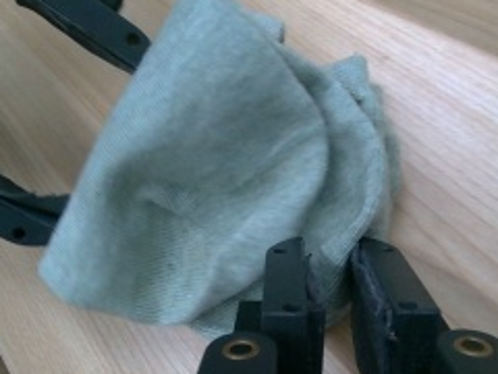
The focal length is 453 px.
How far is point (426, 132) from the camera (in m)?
0.128
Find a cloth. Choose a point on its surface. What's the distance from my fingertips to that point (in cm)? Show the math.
Where the fingertips would meet: pixel (325, 269), depth ≈ 11.2 cm
Cloth: pixel (227, 169), depth ≈ 9.4 cm
Ahead = object depth - fingertip depth = 9.4 - 11.2 = -1.8 cm
Right of the fingertips ≈ -2.2 cm
Down from the fingertips ≈ -2.2 cm
Distance = √(ahead² + right² + down²) = √((-1.8)² + (-2.2)² + (-2.2)²) = 3.6 cm
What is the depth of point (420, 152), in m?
0.127
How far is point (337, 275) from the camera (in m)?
0.092
